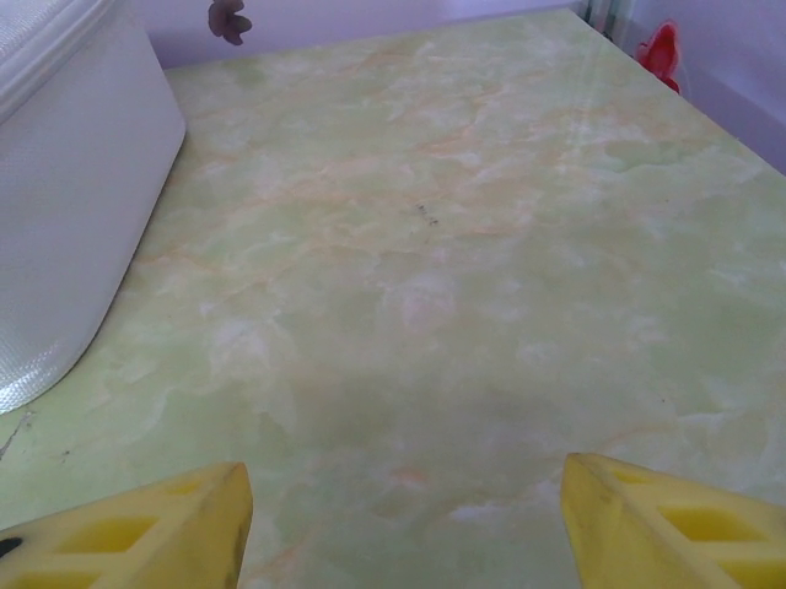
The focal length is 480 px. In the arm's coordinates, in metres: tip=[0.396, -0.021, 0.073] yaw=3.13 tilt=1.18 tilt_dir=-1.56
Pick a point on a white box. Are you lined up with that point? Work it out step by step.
White box: pixel (91, 119)
Spot straight below the gripper: (416, 563)
Offset right in the picture ≈ -0.128 m
Offset up in the picture ≈ 0.153 m
Picture right, in the arm's axes = (cos(yaw), sin(yaw)) = (cos(3.13), sin(3.13)) = (-1.000, 0.012)
Picture up, in the arm's axes = (-sin(yaw), cos(yaw)) = (-0.012, -1.000)
Move = offset right × picture right + offset up × picture up = -0.128 × (-1.000, 0.012) + 0.153 × (-0.012, -1.000) = (0.126, -0.155) m
Target = tip + move = (0.396, -0.021) + (0.126, -0.155) = (0.522, -0.176) m
Distance to move = √(0.126² + (-0.155)²) = 0.200 m
Lined up (within 0.02 m)? 0.200 ≥ 0.02, so no
